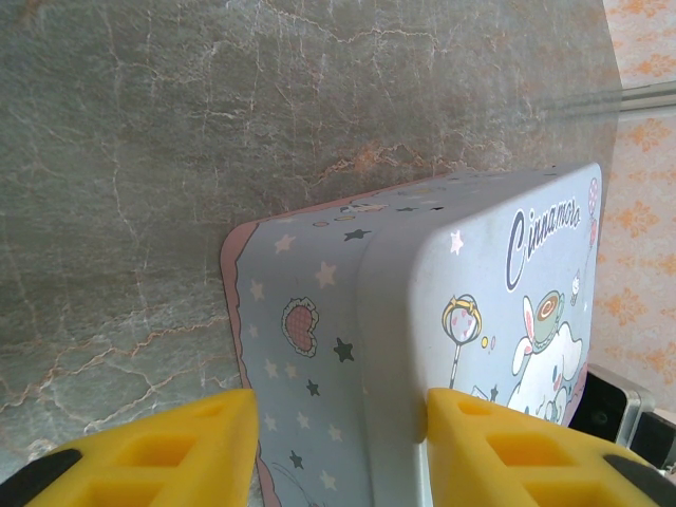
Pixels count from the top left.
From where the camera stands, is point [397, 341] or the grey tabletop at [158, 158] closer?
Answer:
point [397, 341]
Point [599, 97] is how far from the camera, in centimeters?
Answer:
around 51.8 centimeters
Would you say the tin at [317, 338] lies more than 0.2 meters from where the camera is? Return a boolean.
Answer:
false
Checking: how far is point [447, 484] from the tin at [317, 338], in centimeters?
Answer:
around 4.1 centimeters
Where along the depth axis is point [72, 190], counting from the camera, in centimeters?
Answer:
around 10.2 centimeters
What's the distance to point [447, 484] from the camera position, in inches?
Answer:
around 3.0 inches
